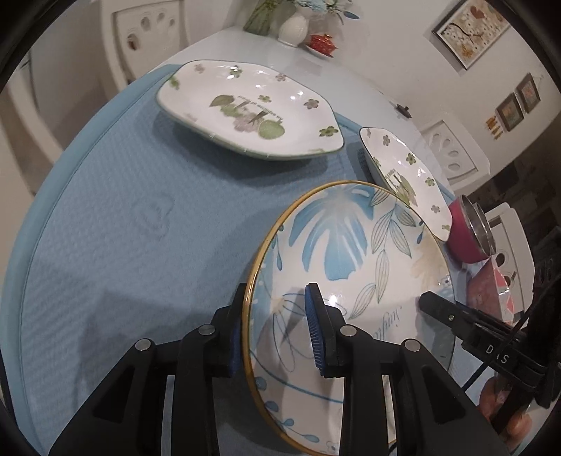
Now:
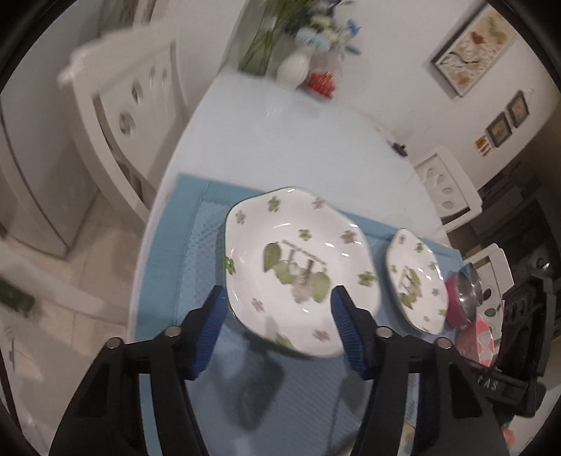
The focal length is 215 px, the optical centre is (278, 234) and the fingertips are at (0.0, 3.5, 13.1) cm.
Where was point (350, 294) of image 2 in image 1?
[308, 141]
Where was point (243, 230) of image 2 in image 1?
[199, 77]
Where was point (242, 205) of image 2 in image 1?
[203, 62]
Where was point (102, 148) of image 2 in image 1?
[110, 49]
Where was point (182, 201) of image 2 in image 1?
[158, 73]
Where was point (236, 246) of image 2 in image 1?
[187, 81]
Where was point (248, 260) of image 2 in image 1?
[195, 95]
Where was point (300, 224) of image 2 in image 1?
[262, 91]
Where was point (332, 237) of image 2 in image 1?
[295, 104]
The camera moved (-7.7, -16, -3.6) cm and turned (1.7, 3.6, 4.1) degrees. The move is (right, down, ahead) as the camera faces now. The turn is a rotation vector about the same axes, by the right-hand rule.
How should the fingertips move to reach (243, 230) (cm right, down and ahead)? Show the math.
Match in image 1: (199, 77)
Lens distortion: too large to triangulate
Depth: about 21.8 cm
Right of the camera = (x - centre x) * depth / focal length = (243 - 278) * 21.8 / 215 = -3.5 cm
Down from the camera = (y - centre y) * depth / focal length = (230 - 234) * 21.8 / 215 = -0.4 cm
Offset = (right, down, depth) - fingertips = (-3.5, -0.4, 21.8) - (0.0, 3.5, 13.1) = (-3.5, -3.9, 8.7) cm
Between the fingers? no
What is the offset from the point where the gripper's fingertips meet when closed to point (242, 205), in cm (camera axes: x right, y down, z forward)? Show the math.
Match in image 1: (203, 62)
Lens distortion: too large to triangulate
Depth: about 21.7 cm
Right of the camera = (x - centre x) * depth / focal length = (242 - 278) * 21.7 / 215 = -3.6 cm
Down from the camera = (y - centre y) * depth / focal length = (205 - 234) * 21.7 / 215 = -2.9 cm
Offset = (right, down, depth) - fingertips = (-3.6, -2.9, 21.7) - (0.0, 3.5, 13.1) = (-3.6, -6.4, 8.6) cm
Between the fingers? no
